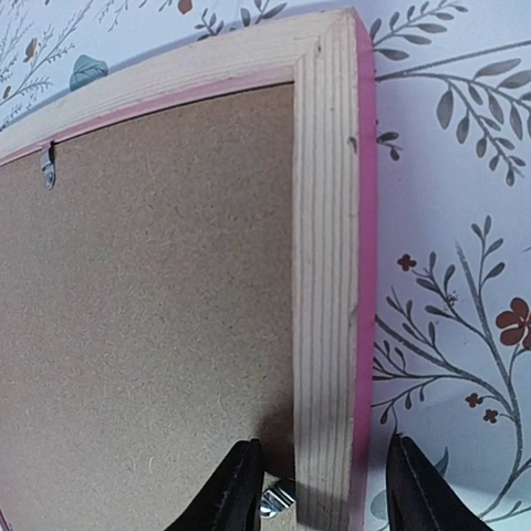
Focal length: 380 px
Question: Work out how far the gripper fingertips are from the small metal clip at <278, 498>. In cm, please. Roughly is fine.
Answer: 2 cm from the fingertips.

